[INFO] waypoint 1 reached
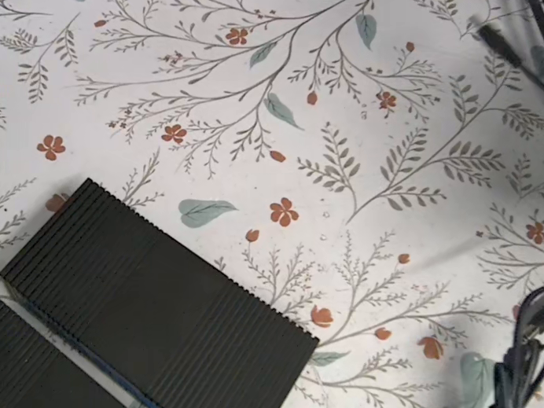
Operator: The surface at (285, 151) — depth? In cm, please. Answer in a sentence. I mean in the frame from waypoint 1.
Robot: From the lens, the surface at (285, 151) is about 32.9 cm away.
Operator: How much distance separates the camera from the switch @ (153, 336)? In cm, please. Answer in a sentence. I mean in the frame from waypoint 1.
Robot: The switch @ (153, 336) appears at a camera distance of 23.2 cm.
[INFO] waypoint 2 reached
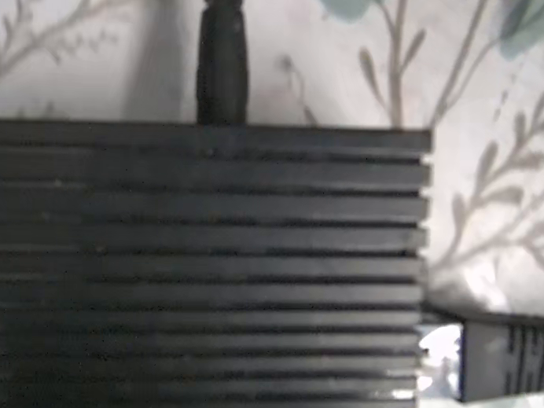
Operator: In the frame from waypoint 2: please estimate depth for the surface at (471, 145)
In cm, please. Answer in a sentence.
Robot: The camera depth at the surface at (471, 145) is 10.9 cm.
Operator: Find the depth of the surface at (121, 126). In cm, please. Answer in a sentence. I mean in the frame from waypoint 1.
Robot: The camera depth at the surface at (121, 126) is 31.9 cm.
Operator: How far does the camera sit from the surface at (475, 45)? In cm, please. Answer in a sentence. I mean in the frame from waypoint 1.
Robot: By my estimate, the surface at (475, 45) is 40.0 cm from the camera.
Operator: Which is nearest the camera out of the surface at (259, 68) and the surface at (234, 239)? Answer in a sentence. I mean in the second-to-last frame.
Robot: Between the surface at (259, 68) and the surface at (234, 239), the one that comes first in depth is the surface at (234, 239).
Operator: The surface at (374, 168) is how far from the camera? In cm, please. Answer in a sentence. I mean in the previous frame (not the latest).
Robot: The distance from the camera to the surface at (374, 168) is 33.4 cm.
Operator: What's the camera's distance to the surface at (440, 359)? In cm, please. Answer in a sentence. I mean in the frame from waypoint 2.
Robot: The camera sees the surface at (440, 359) at a depth of 9.6 cm.
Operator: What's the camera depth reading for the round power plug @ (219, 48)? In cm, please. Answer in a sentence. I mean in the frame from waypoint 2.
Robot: Along the camera's viewing axis, the round power plug @ (219, 48) is 8.1 cm out.
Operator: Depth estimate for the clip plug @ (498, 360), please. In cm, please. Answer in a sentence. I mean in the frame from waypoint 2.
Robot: In camera coordinates, the clip plug @ (498, 360) has a depth of 9.5 cm.
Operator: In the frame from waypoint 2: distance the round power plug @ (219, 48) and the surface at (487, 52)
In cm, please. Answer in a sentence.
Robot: The round power plug @ (219, 48) and the surface at (487, 52) sit about 5.5 cm from each other.
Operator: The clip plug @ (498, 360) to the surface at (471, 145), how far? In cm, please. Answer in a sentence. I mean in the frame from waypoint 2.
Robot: The real-world distance between the clip plug @ (498, 360) and the surface at (471, 145) is approximately 3.8 cm.
